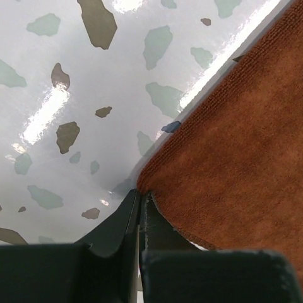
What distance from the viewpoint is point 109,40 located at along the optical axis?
11.5 centimetres

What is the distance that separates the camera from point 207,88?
0.129 m

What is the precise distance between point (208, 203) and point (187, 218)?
0.017 meters

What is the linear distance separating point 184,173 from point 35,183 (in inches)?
3.39

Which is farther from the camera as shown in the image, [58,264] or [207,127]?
[207,127]

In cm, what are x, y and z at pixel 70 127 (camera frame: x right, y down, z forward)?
(-4.2, -1.2, 13.0)

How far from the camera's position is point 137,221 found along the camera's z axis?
97 millimetres

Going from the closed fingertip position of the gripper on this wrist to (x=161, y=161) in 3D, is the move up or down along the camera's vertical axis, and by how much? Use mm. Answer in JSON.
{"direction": "up", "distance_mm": 20}

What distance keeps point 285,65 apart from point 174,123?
0.212 feet

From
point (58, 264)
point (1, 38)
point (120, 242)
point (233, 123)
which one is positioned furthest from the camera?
point (233, 123)

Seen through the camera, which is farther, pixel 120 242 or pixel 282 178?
pixel 282 178

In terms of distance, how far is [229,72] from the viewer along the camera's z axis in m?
0.127

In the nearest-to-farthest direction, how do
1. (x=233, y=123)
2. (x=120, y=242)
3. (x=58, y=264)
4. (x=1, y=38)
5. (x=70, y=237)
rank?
(x=58, y=264)
(x=120, y=242)
(x=1, y=38)
(x=233, y=123)
(x=70, y=237)

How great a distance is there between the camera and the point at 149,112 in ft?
0.431

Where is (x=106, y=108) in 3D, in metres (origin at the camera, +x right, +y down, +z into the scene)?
(-0.023, -0.022, 0.128)

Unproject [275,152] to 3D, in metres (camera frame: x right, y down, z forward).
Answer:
(0.074, 0.000, 0.145)

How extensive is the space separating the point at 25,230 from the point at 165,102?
0.116 meters

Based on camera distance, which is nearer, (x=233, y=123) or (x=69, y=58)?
(x=69, y=58)

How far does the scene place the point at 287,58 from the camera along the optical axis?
125 millimetres

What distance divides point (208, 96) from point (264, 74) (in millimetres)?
31

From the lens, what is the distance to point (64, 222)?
15.4 centimetres

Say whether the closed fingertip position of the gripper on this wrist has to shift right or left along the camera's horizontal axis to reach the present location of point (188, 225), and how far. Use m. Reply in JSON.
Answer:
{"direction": "right", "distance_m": 0.030}

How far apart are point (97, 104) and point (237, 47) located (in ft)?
0.248

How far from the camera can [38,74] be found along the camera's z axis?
0.385 ft

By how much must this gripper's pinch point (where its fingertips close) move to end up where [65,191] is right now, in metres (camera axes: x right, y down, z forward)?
(-0.045, -0.002, -0.003)

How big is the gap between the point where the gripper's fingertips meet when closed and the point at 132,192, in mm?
15

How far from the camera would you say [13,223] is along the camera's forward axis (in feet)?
0.491
